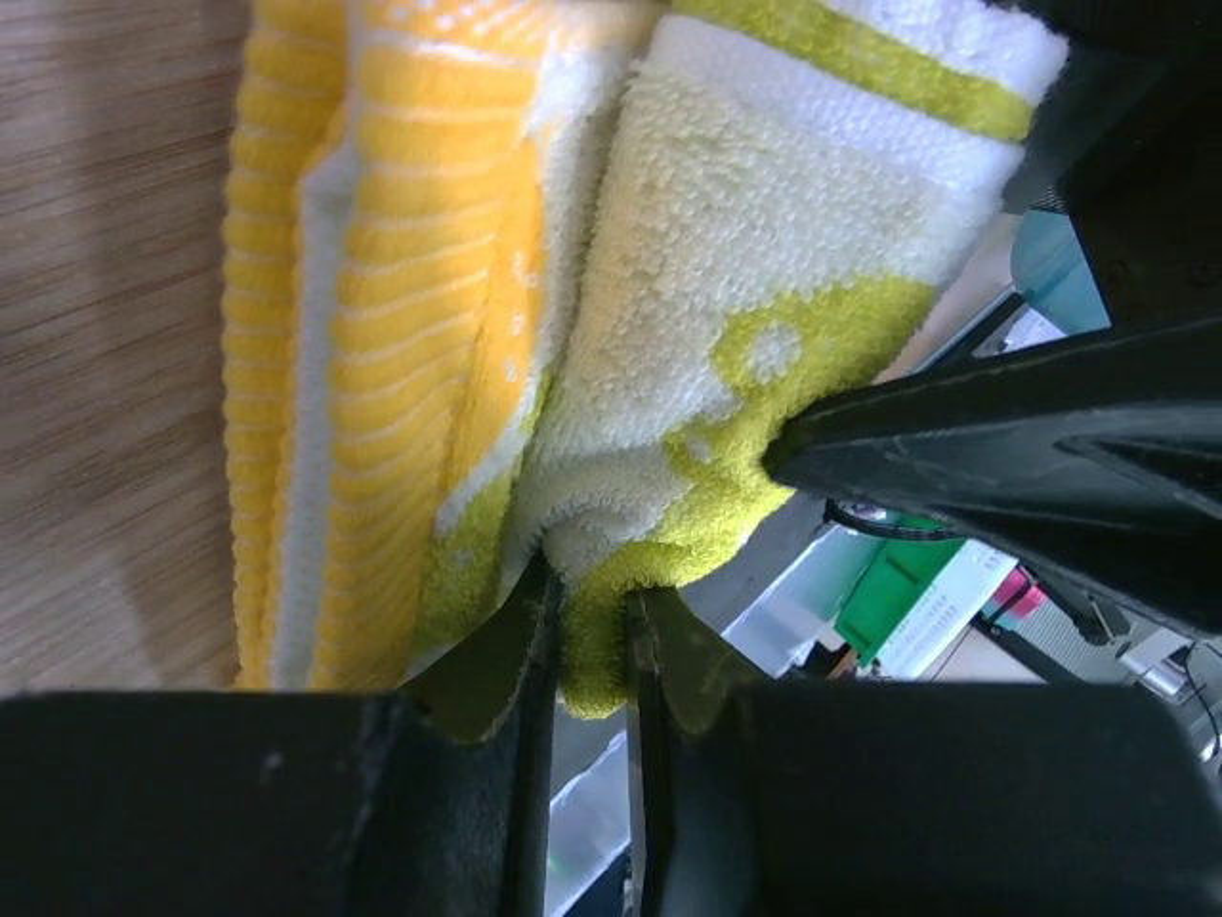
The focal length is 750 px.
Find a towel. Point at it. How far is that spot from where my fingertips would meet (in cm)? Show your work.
Where the fingertips would meet: pixel (595, 554), depth ≈ 14.9 cm
Towel: pixel (422, 142), depth ≈ 6.5 cm
Forward = object depth − fingertip depth = 6.5 − 14.9 = -8.4 cm
Right of the fingertips ≈ -1.3 cm
Down from the fingertips ≈ -4.6 cm
Straight-line distance = √(forward² + right² + down²) = √((-8.4)² + (-1.3)² + (-4.6)²) = 9.7 cm
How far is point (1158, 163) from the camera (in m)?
0.138
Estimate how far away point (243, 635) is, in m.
0.109
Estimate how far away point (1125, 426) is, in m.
0.090
